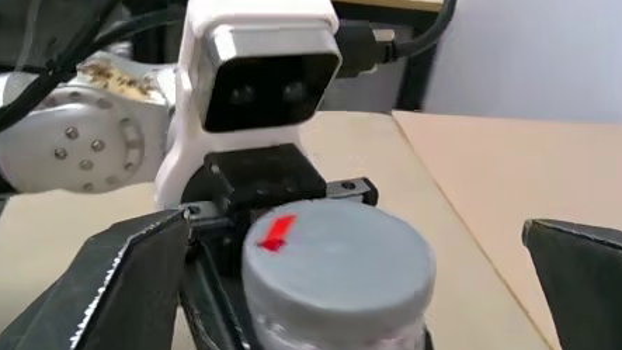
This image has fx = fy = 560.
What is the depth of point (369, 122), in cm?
70.0
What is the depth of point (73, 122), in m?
0.24
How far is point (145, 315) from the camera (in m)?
0.08
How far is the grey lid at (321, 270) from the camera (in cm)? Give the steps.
Physical size ≈ 4.8 cm
Edge pixels: (243, 270), (434, 270)
Apparent size = 434 − 243 = 191 px
Distance = focal length × physical size ÷ apparent size = 560 × 4.8 ÷ 191 = 14.1 cm
